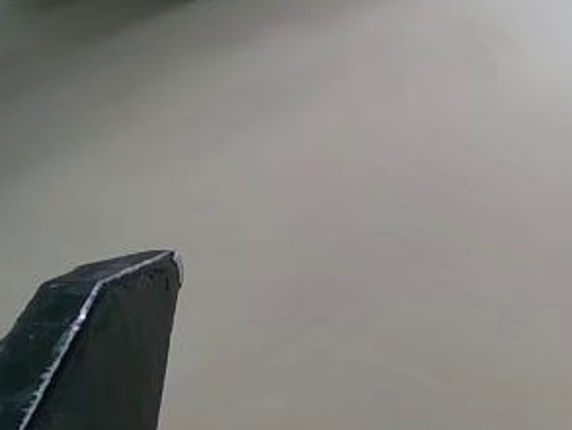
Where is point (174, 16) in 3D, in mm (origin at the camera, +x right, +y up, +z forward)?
(-47, 85, 341)

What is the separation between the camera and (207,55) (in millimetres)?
321

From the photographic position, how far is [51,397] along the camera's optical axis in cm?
6.4

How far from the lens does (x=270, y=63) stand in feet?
1.031

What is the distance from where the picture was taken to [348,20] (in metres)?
0.328

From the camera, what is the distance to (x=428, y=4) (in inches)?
12.94

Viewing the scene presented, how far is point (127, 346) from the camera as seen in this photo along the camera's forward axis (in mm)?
83

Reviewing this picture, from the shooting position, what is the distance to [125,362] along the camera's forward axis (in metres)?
0.082

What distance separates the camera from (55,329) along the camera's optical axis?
0.071 metres

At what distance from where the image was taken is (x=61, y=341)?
0.069 meters
